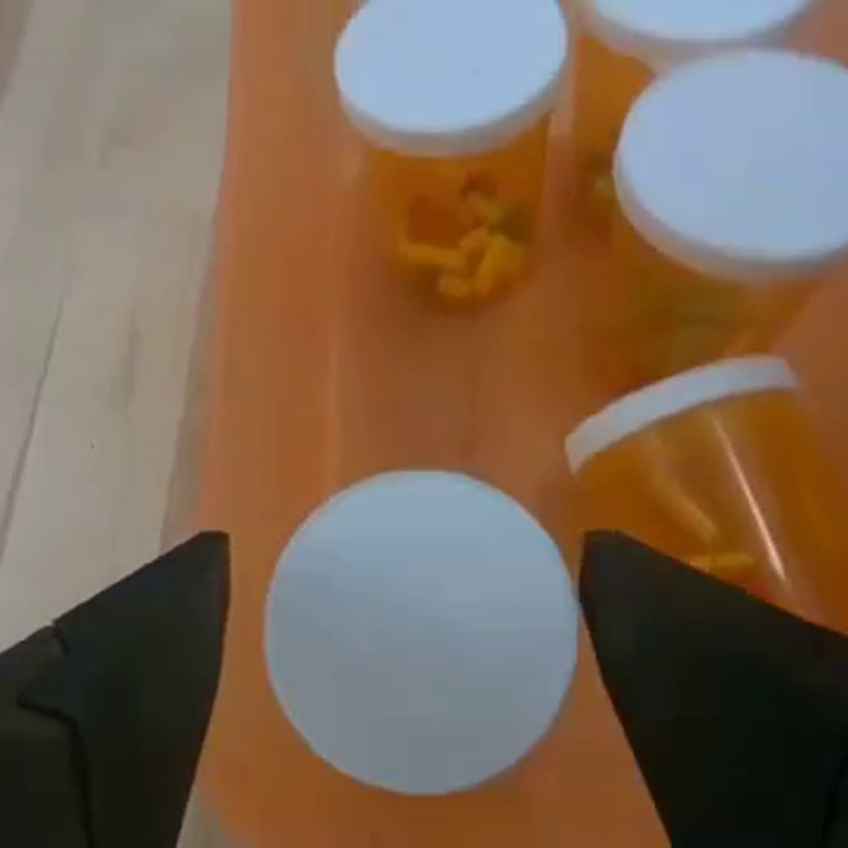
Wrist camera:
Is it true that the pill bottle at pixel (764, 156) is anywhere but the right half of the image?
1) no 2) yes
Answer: 1
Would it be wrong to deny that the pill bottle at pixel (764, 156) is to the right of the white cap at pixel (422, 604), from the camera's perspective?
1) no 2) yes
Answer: 2
